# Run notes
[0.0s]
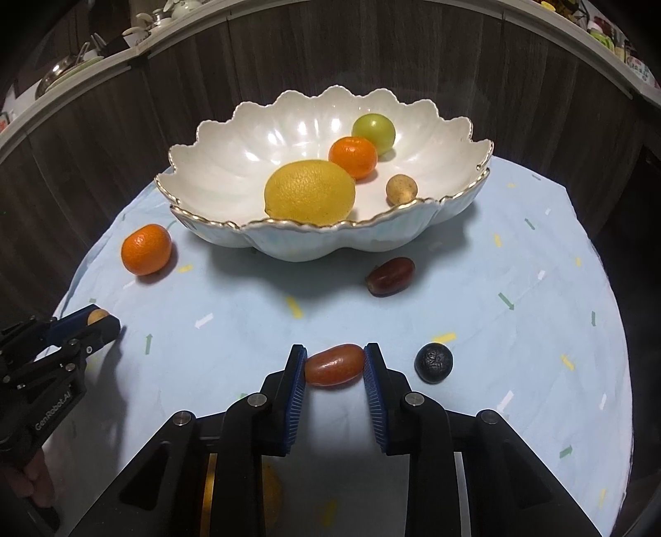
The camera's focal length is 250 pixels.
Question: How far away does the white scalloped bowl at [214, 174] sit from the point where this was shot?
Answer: 21.7 centimetres.

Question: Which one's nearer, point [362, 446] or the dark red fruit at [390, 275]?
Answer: Point [362, 446], I think.

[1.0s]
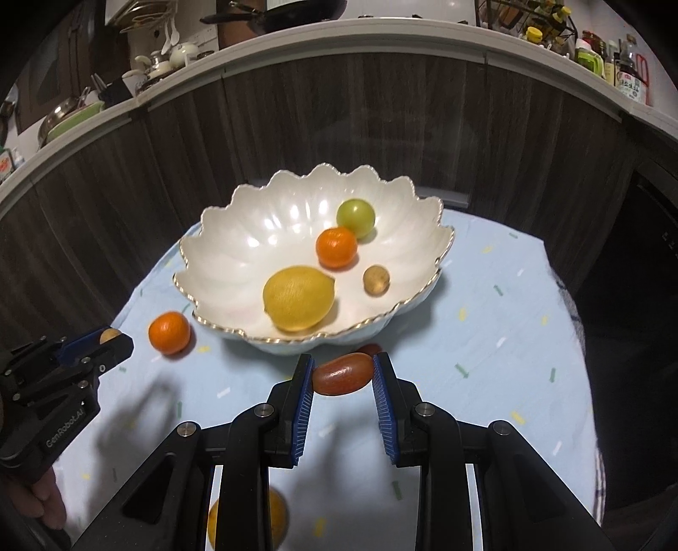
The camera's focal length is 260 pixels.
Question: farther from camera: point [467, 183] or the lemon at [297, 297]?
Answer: That's point [467, 183].

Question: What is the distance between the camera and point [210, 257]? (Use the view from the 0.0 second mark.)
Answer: Somewhere near 18.2 centimetres.

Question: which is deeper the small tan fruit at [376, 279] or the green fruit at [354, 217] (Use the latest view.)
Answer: The green fruit lies farther out.

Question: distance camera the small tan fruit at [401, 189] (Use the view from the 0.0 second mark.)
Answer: The camera is 18.6 centimetres from the small tan fruit at [401, 189].

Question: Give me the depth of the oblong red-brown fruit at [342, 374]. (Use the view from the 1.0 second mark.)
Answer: Looks like 11.2 centimetres.

